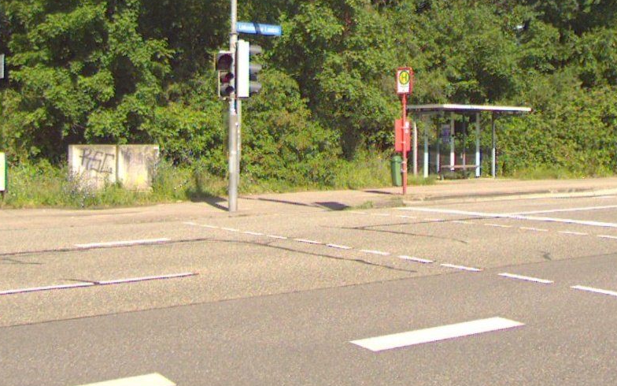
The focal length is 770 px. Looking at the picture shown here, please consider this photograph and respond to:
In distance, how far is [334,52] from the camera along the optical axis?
23.6m

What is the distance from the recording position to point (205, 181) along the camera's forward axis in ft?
66.5

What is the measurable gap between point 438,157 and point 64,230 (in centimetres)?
1952

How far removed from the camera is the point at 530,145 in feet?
97.8

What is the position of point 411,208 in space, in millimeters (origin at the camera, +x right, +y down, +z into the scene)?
(1961, 268, 15507)

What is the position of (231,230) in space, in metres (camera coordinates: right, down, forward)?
(-1.19, 0.55, 11.91)

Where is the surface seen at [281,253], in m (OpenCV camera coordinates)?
(-0.34, 0.66, 9.14)

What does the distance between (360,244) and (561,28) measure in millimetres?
31126

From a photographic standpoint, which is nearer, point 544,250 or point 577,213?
point 544,250

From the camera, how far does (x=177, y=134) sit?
72.4 ft

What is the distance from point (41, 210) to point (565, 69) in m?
29.0

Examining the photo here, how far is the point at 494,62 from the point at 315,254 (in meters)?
23.6

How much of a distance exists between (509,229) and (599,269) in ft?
11.5

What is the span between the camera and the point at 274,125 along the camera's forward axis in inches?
905

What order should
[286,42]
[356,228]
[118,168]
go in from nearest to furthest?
[356,228], [118,168], [286,42]

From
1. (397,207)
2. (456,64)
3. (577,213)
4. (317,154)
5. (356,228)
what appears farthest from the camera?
(456,64)

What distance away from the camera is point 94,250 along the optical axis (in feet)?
30.6

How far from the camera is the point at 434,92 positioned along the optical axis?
30755mm

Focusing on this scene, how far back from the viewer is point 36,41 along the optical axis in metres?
21.1

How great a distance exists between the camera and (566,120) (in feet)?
100

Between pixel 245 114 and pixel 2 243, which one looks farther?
pixel 245 114

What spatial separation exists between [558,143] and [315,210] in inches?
675

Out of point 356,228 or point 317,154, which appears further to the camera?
point 317,154
